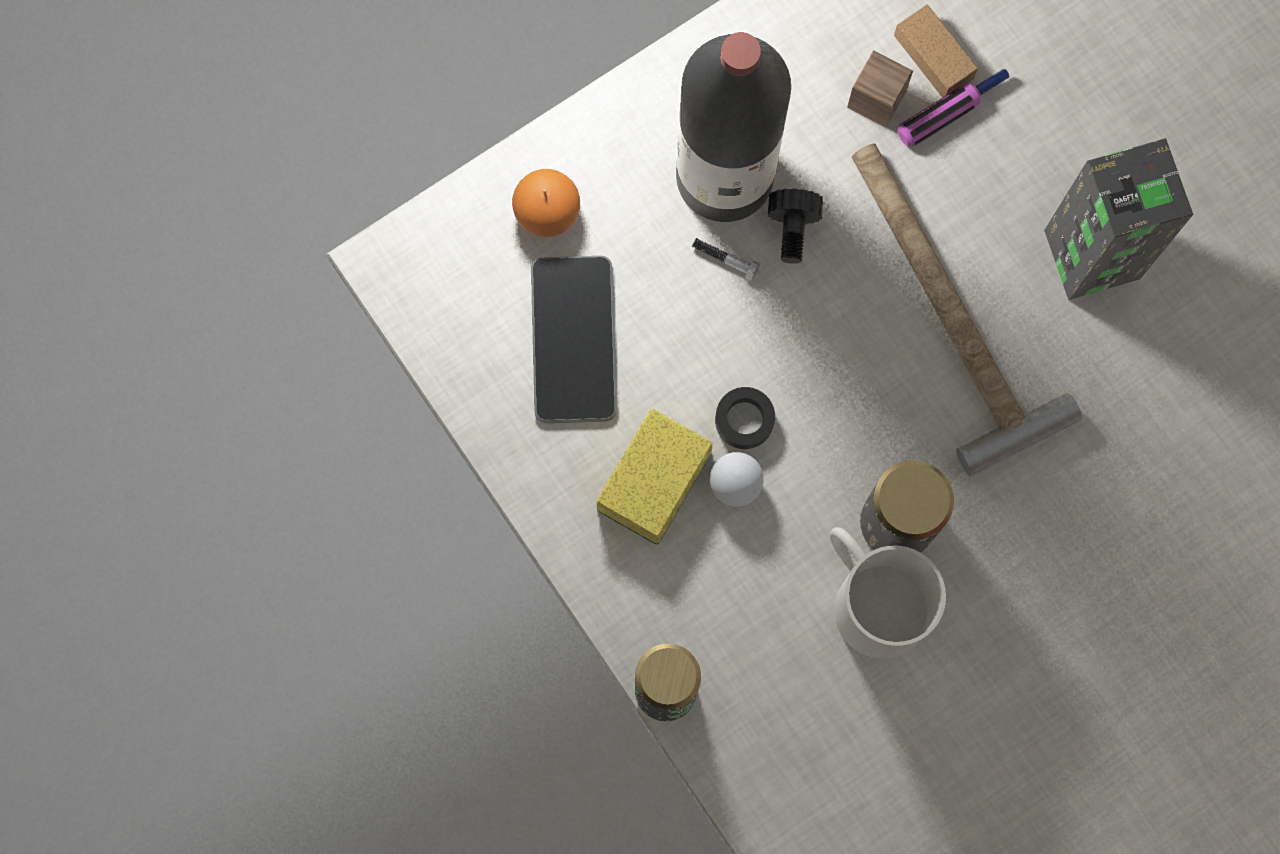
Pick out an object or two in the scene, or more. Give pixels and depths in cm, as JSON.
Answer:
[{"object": "bottle", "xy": [731, 126], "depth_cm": 182.3}, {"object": "mug", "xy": [886, 597], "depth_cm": 199.0}]

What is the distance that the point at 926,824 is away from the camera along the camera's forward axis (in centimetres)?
195.6

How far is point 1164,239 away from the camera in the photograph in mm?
1916

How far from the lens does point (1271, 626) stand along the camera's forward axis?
78.36 inches

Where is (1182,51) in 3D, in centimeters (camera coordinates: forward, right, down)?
(209.4, 49.3, -34.1)

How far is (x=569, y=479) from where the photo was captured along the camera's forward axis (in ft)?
6.607

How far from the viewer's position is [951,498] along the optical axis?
188.9 centimetres

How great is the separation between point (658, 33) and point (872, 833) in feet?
4.630

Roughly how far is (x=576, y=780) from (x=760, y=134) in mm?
1236

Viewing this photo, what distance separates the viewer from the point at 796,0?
210.3 centimetres

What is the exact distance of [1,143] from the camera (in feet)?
9.914

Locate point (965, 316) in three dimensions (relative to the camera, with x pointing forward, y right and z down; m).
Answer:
(2.020, 0.285, -0.097)

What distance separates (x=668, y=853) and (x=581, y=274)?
1041mm

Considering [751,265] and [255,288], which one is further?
[255,288]

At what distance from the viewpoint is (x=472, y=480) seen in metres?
2.935

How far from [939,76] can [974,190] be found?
4.19 inches
